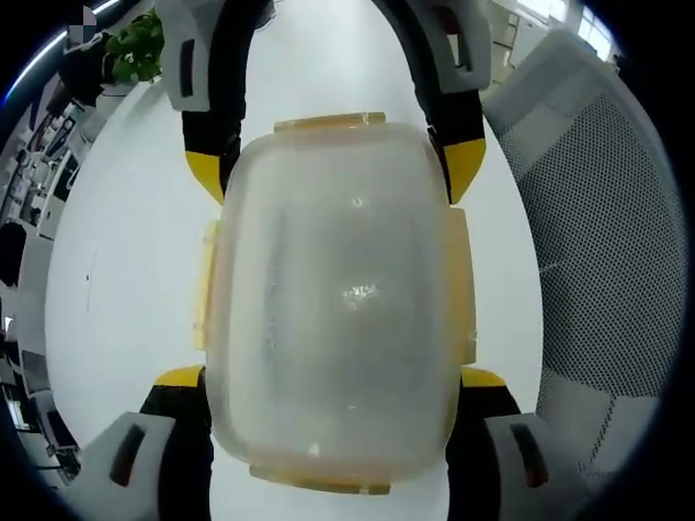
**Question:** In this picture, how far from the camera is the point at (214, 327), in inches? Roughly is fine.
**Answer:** 3 inches

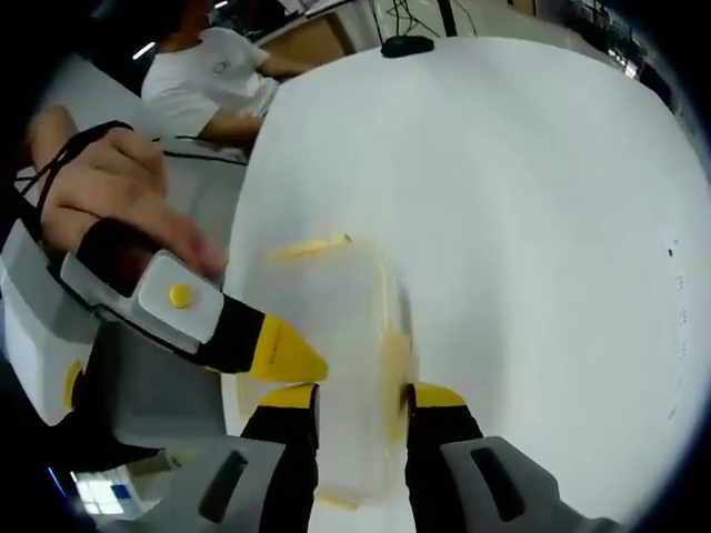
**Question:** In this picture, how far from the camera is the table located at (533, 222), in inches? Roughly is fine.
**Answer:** 7 inches

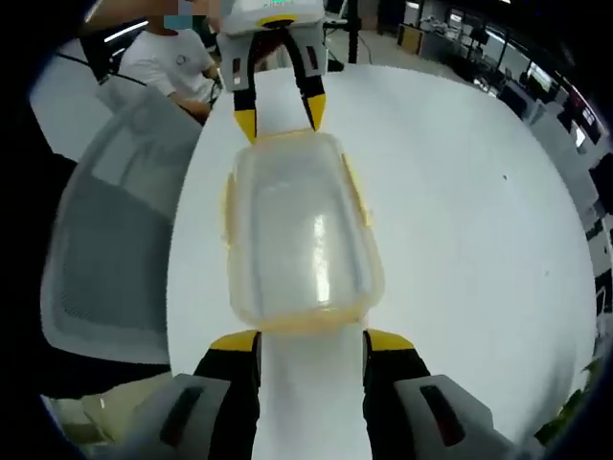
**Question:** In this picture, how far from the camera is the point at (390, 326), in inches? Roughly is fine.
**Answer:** 7 inches

